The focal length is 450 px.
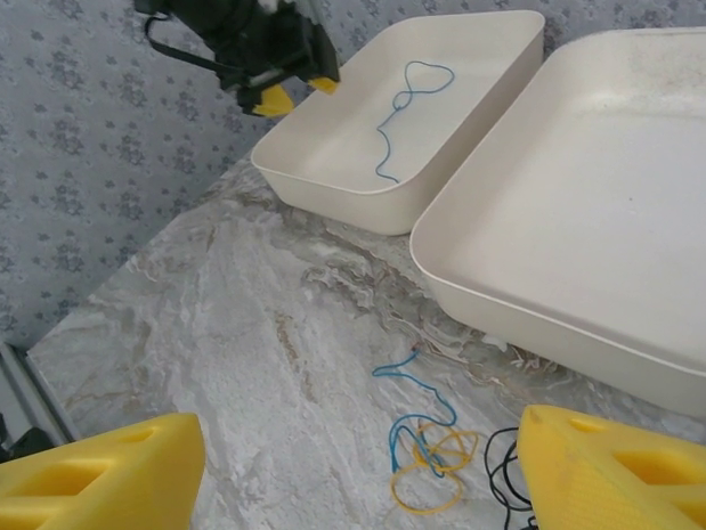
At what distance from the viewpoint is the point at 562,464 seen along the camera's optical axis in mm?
76

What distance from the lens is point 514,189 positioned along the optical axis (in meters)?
0.460

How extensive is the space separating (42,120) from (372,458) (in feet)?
1.947

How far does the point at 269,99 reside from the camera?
0.463m

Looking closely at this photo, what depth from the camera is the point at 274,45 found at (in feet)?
1.288

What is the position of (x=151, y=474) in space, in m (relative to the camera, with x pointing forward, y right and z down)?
(0.074, -0.034, 0.035)

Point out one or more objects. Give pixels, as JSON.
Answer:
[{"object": "yellow cable", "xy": [428, 473]}, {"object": "black cable", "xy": [503, 475]}]

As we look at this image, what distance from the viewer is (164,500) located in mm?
78

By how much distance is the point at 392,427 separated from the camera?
1.143 feet

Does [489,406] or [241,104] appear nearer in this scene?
[489,406]

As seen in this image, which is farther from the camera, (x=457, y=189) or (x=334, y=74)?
(x=334, y=74)

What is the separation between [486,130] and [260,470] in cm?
41.2

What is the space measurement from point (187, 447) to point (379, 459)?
0.911 ft

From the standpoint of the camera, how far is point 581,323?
34.7 centimetres

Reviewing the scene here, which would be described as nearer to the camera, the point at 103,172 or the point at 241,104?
the point at 241,104

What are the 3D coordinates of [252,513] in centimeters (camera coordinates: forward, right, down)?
(34.4, -7.8, 19.3)

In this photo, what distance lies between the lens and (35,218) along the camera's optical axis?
23.95 inches

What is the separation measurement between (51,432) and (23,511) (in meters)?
0.525
